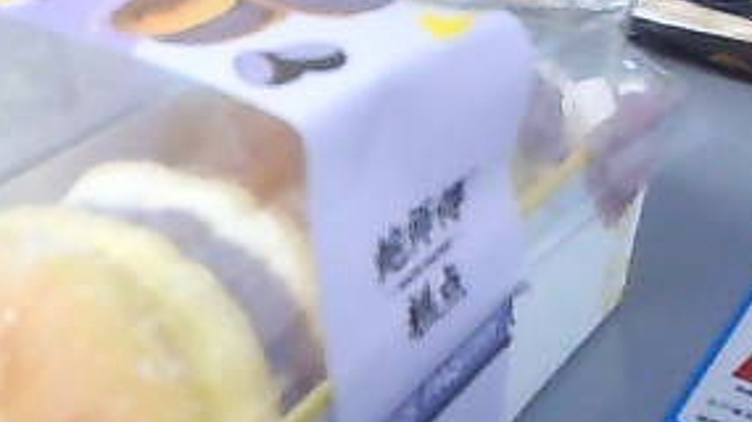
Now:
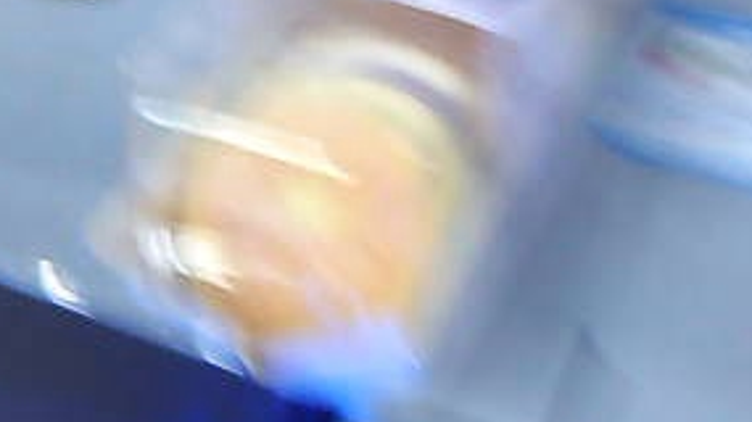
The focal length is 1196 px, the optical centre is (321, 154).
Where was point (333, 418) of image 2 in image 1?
out of view
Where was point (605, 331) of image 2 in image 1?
out of view
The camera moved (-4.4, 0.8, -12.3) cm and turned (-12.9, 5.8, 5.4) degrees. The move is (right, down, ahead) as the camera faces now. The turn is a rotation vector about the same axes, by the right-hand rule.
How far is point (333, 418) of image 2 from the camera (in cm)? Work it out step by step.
Same point in image 1: out of view, so can't triangulate
Depth ≈ 25.2 cm
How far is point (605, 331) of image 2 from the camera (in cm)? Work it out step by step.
Same point in image 1: out of view, so can't triangulate
Depth ≈ 24.9 cm
